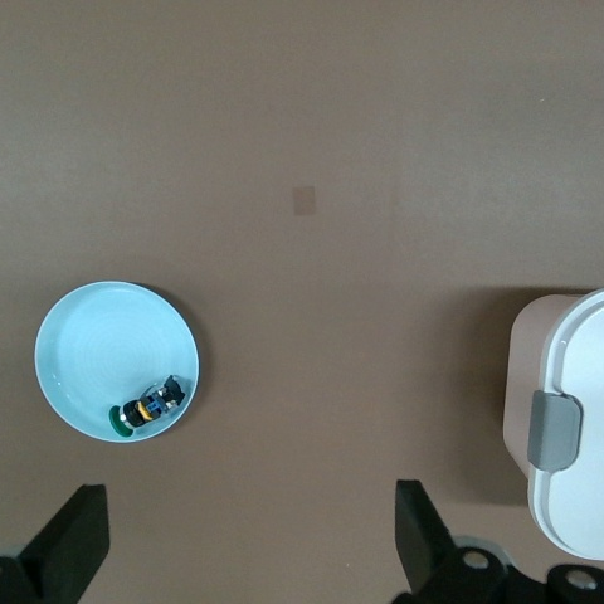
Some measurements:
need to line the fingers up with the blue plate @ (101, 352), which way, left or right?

left

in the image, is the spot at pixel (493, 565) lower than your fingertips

yes

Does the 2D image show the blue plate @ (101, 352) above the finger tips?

yes

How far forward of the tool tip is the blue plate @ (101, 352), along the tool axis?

39.2 centimetres

